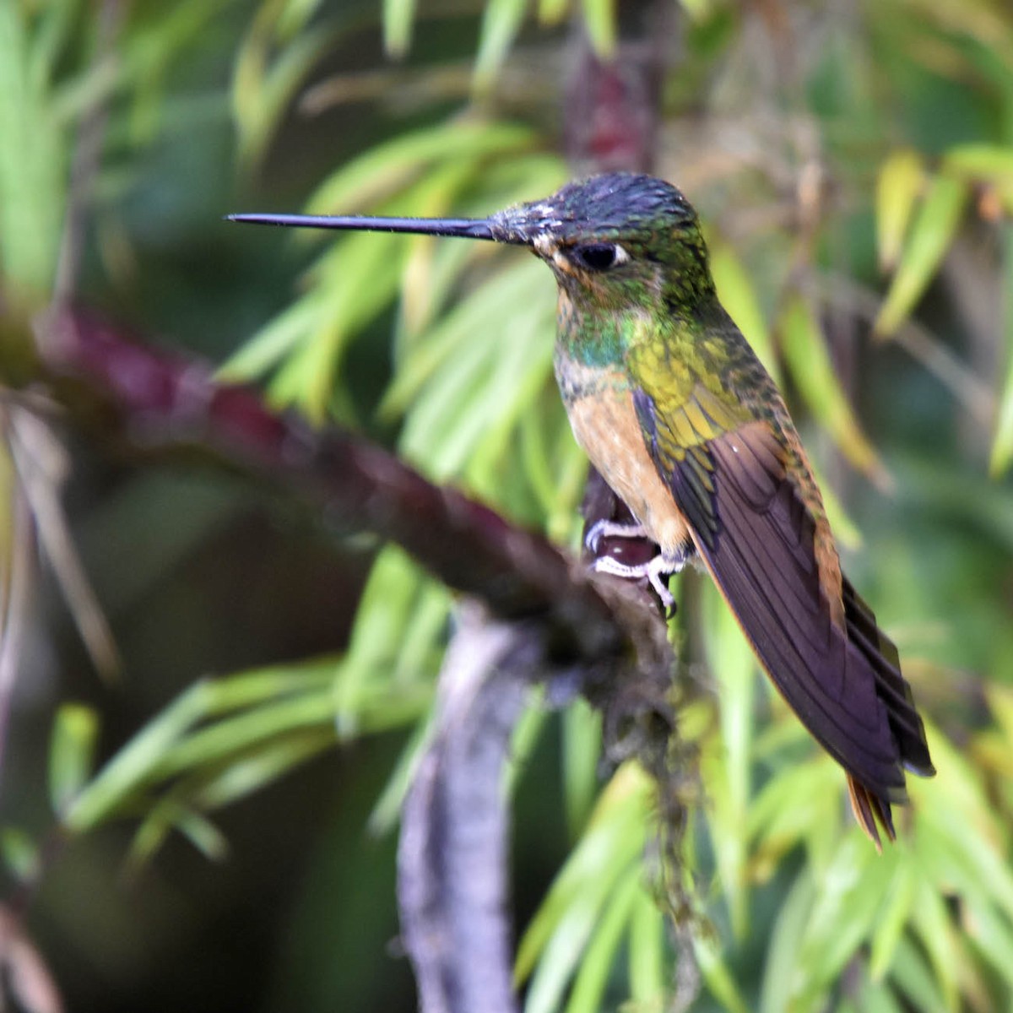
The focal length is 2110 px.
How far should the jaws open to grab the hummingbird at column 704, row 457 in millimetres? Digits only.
30
